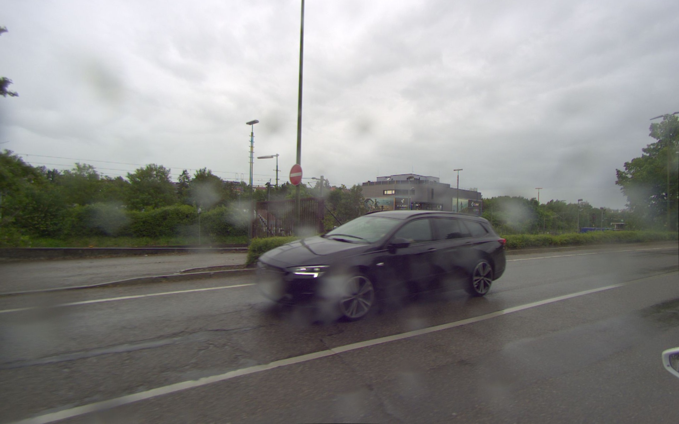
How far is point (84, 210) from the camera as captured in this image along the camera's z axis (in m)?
41.1

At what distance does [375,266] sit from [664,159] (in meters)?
28.8

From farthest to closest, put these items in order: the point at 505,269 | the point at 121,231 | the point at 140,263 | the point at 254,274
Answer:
the point at 121,231
the point at 140,263
the point at 254,274
the point at 505,269

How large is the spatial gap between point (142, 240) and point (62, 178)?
12.9 m

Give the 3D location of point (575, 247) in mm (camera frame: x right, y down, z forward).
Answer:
(9669, 1304, 14444)

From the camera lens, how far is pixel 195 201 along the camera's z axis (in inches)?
2155

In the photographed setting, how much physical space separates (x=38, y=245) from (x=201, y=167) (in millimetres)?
50099

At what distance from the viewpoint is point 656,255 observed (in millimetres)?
12163

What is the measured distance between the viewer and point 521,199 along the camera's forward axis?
49952 millimetres

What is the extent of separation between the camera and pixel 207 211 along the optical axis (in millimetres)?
49308

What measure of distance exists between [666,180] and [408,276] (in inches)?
1147

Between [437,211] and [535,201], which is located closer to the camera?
[437,211]

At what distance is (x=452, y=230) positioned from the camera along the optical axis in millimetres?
6398

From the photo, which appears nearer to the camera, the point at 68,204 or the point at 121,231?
the point at 121,231

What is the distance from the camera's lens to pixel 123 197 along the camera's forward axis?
48.6 m

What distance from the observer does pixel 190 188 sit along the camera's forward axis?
55.0 meters

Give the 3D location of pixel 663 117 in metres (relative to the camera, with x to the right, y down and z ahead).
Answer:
(24.21, -7.04, 26.23)

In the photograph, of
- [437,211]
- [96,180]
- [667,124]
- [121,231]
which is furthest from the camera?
[96,180]

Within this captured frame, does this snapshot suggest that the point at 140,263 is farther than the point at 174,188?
No

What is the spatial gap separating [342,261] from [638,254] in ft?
41.6

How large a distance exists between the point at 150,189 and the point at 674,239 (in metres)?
55.5

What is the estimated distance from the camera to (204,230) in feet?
161

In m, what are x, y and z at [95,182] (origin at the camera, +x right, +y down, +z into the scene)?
(-33.05, -4.13, 46.71)
